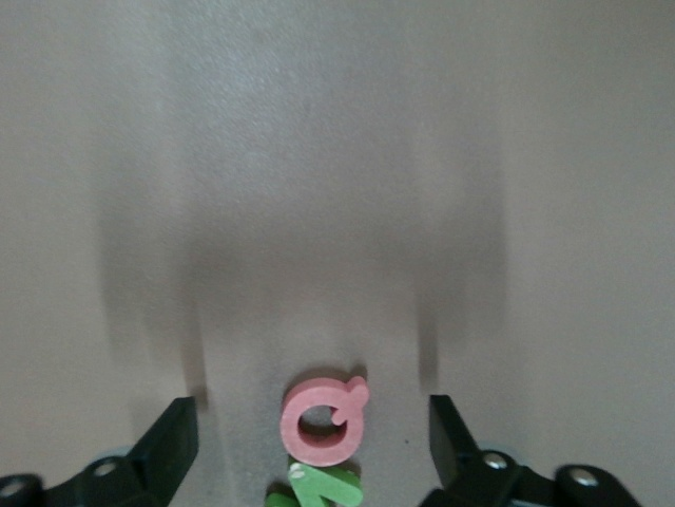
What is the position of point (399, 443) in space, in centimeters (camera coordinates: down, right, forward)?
(7.7, 2.4, 16.7)

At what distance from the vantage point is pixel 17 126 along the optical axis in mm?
142

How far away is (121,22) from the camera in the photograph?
0.459 ft

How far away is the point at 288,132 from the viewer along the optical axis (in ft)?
0.486

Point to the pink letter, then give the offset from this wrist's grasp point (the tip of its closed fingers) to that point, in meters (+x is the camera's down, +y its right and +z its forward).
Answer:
(322,421), offset (0.007, 0.004, -0.001)

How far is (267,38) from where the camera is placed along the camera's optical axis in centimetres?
14.4

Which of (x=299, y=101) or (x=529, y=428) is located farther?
(x=529, y=428)

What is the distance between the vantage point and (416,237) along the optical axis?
0.156 metres

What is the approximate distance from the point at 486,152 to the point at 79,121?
0.148 m

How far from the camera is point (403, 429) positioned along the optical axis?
0.544ft

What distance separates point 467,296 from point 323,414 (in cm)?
7.4

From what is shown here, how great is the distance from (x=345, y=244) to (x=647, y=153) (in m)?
0.123

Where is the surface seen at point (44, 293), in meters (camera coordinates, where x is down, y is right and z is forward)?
(0.014, -0.110, 0.150)

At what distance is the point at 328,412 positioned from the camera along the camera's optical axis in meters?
0.162

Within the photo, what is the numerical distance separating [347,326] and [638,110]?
5.48 inches

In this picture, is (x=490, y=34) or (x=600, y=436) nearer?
(x=490, y=34)

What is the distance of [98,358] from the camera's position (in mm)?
155
